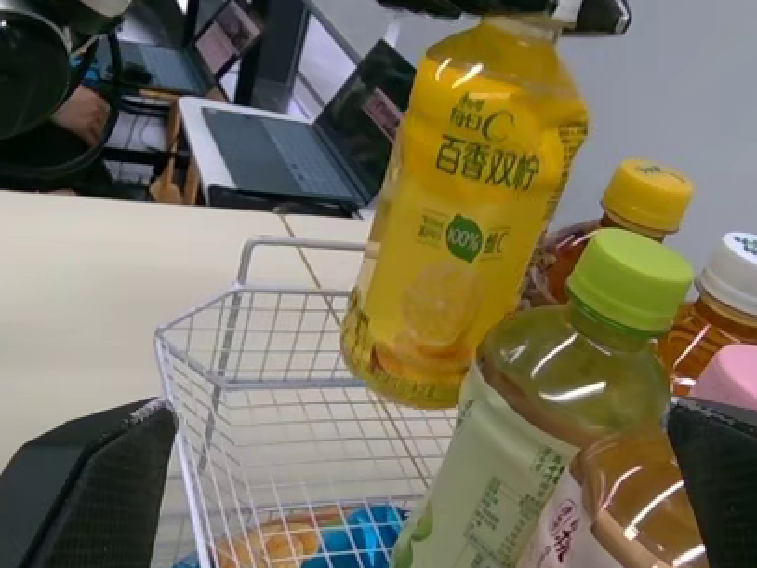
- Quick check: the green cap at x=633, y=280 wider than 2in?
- no
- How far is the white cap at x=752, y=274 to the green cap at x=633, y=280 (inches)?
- 2.1in
